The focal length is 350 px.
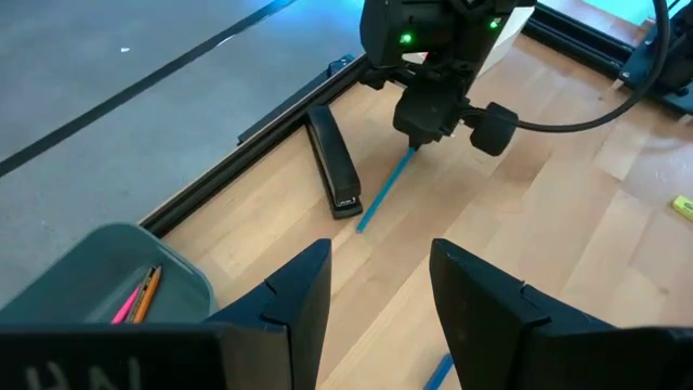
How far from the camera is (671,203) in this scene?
1.514ft

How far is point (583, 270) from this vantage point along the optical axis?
0.409 meters

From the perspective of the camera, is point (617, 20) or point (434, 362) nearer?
point (434, 362)

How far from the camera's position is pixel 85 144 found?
1.499 meters

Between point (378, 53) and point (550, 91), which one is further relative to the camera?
point (550, 91)

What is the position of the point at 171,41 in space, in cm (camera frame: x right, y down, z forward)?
(-94.4, -83.1, 184.1)

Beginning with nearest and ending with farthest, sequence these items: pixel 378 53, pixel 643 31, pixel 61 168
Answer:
pixel 378 53
pixel 643 31
pixel 61 168

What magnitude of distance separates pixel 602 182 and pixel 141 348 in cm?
57.0

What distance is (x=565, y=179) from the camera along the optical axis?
0.472 meters

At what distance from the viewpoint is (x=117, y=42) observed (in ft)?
5.966

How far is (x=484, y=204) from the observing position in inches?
17.57

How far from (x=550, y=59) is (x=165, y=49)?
1.864 metres

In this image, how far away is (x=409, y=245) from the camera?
16.27 inches

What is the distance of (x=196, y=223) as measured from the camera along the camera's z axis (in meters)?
0.412

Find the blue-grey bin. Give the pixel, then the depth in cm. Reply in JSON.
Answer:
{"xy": [97, 270], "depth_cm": 33.8}

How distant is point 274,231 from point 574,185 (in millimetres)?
398

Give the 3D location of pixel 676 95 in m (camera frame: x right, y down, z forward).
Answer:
(0.497, -0.157, 0.529)

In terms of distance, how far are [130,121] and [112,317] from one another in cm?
150.4

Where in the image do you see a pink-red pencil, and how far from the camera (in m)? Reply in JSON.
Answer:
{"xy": [131, 300], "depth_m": 0.359}
